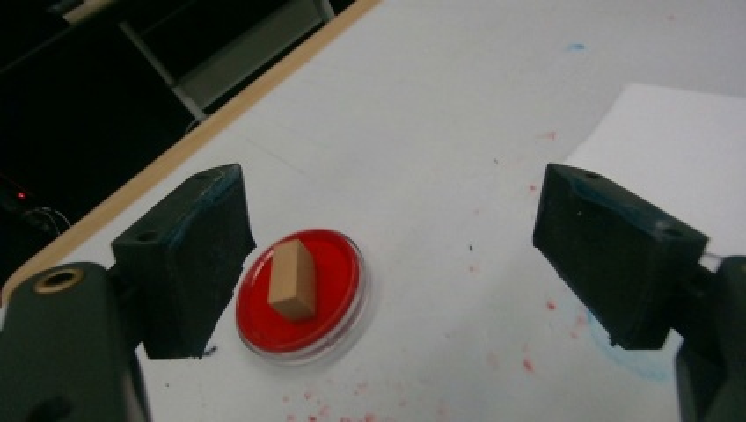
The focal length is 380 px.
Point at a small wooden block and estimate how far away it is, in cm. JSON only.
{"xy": [291, 299], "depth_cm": 18.1}
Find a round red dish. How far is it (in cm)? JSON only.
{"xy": [280, 338], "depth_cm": 19.6}
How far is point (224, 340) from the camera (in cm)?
22.6
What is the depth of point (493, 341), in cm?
17.1
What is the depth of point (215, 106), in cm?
163.5
